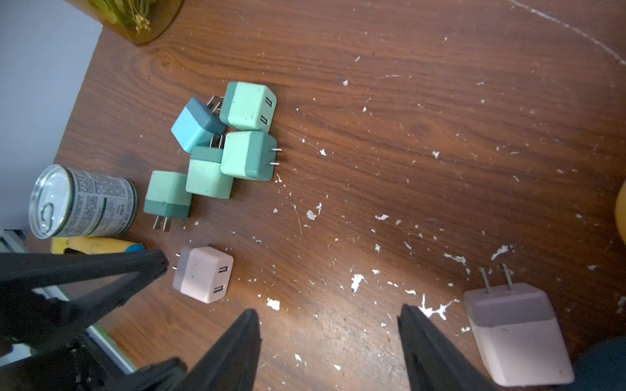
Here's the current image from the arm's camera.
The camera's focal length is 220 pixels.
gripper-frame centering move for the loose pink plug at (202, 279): 118mm to the left, then 74mm down
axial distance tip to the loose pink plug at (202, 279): 94mm
